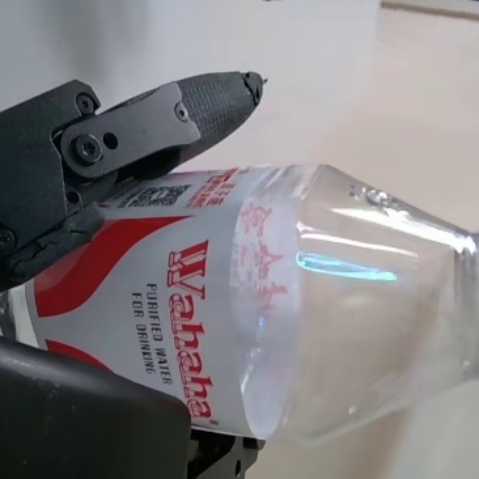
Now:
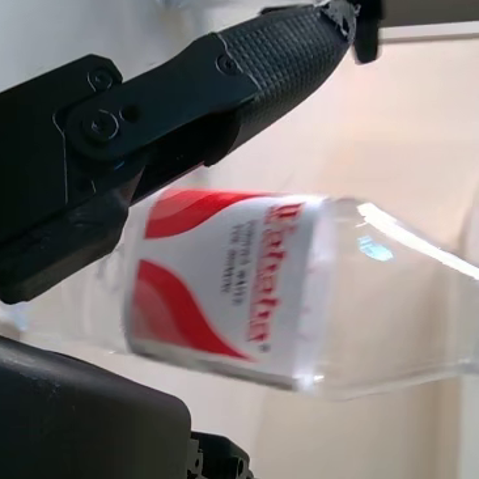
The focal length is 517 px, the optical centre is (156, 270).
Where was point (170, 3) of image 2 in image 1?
out of view
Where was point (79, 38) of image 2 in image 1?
out of view
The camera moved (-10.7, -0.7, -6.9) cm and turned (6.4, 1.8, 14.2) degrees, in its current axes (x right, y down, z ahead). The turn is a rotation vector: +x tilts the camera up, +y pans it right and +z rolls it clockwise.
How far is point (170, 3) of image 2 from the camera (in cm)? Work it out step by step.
Match in image 1: out of view, so can't triangulate
Depth by eye ≈ 28.5 cm
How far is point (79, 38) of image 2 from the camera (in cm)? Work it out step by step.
Match in image 1: out of view, so can't triangulate
Depth by eye ≈ 21.7 cm
